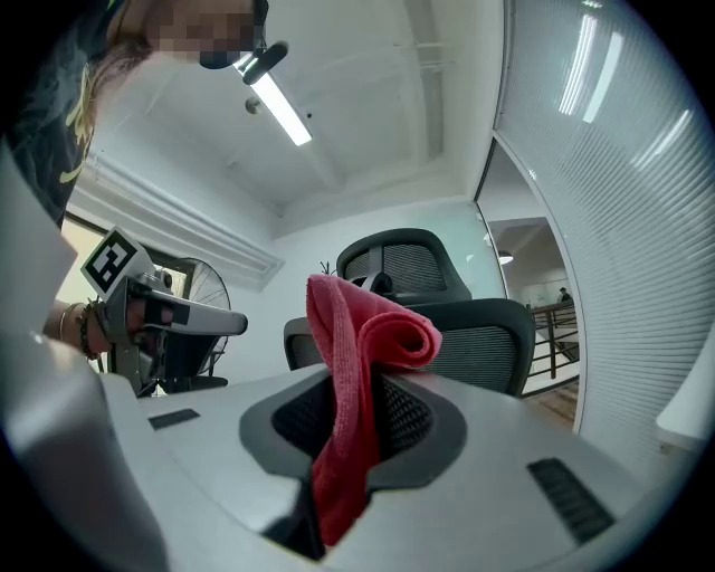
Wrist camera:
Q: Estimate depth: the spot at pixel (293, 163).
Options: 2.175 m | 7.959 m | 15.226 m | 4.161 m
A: 2.175 m
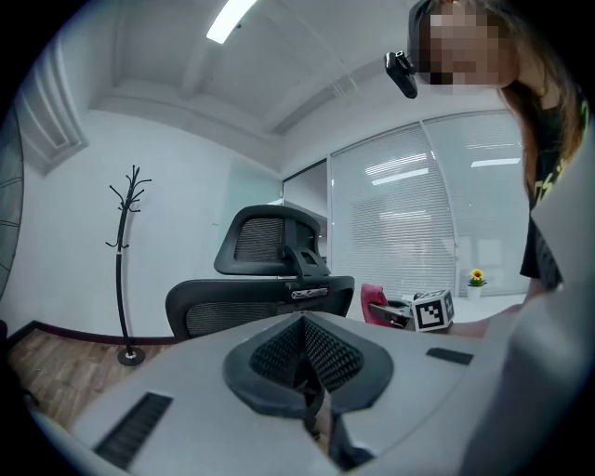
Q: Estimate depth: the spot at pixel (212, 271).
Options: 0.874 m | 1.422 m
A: 1.422 m
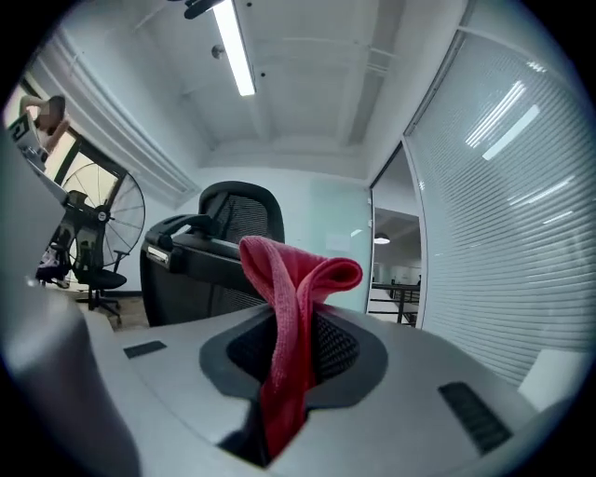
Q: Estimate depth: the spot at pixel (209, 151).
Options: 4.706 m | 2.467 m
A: 2.467 m
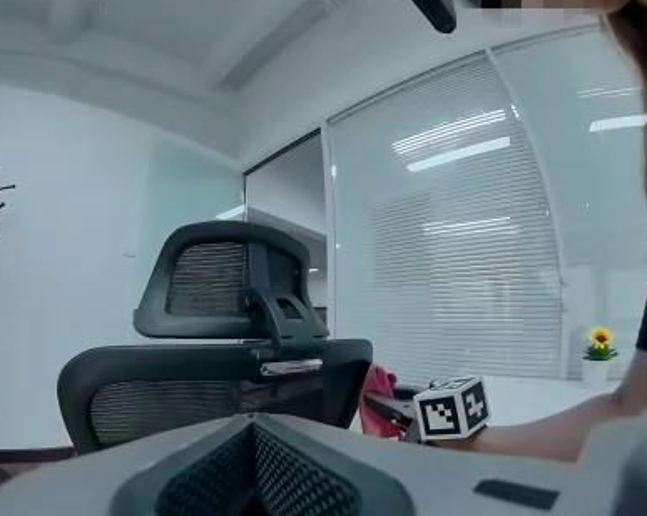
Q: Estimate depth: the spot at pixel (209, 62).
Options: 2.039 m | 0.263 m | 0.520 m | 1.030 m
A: 2.039 m
